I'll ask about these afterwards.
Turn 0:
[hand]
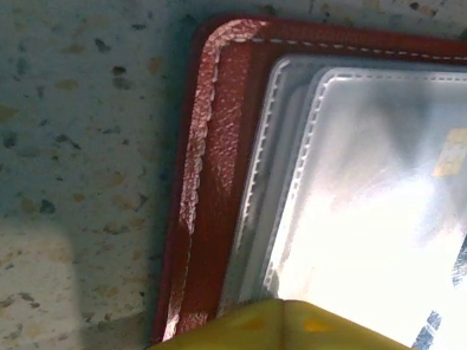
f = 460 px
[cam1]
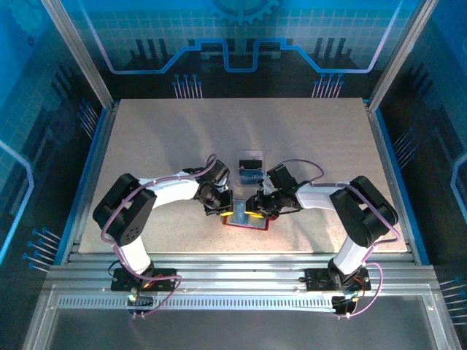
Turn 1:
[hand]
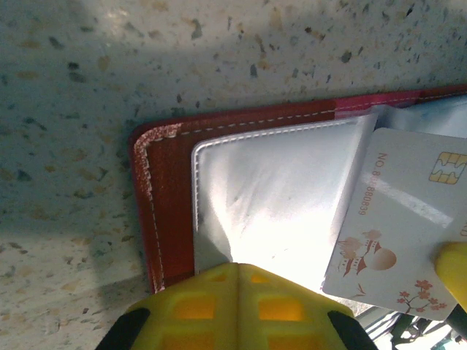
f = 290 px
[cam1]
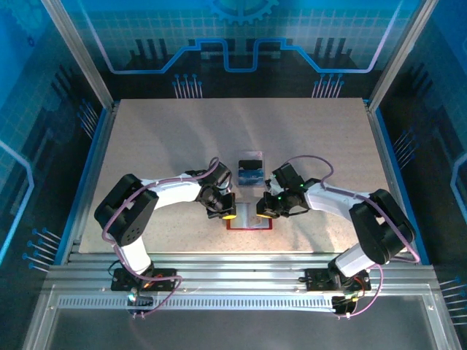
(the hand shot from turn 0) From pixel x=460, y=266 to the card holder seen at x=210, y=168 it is 0.08 meters.
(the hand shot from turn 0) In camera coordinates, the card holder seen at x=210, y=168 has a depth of 0.07 meters.
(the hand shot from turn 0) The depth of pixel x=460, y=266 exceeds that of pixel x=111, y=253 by 0.04 meters.
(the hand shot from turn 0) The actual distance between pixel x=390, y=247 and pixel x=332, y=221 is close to 0.02 meters.
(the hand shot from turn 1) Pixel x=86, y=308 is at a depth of 0.08 meters.
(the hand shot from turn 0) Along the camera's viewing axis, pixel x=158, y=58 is 0.07 meters out.
